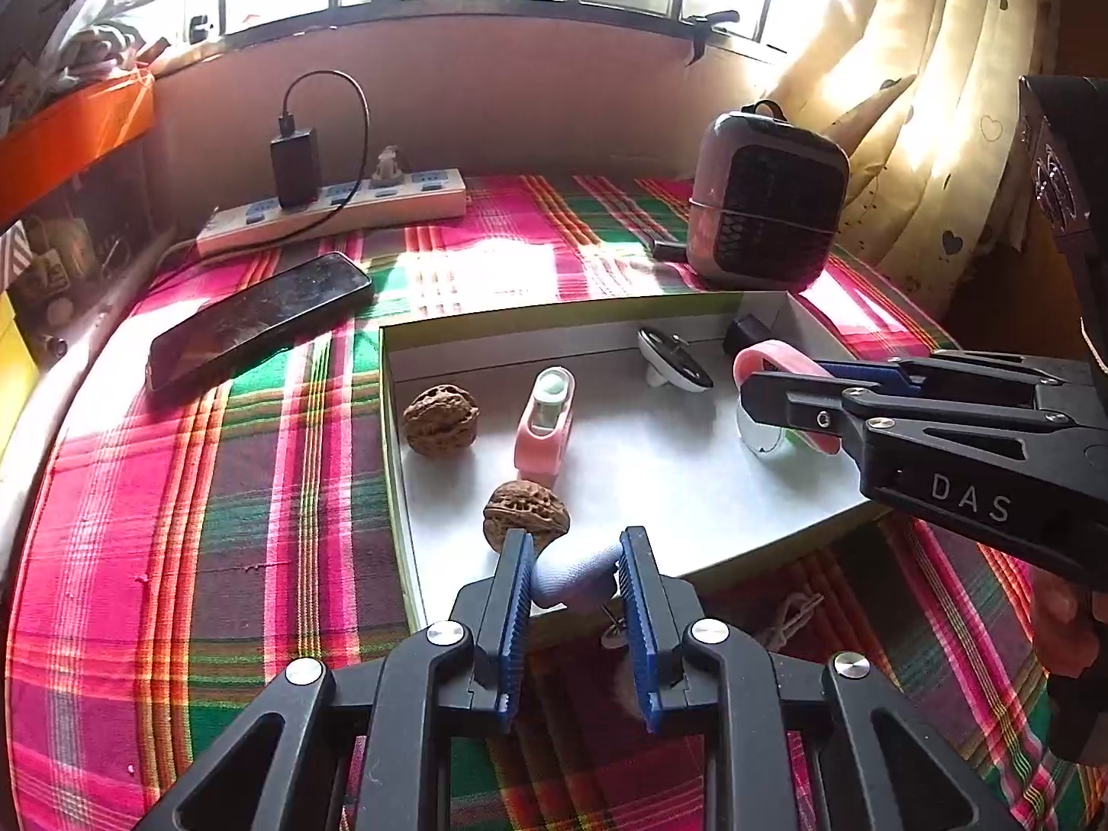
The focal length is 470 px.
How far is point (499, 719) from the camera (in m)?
0.064
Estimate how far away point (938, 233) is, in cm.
65.0
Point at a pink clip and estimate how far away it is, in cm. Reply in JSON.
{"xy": [541, 439], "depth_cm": 18.3}
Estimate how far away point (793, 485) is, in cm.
20.7
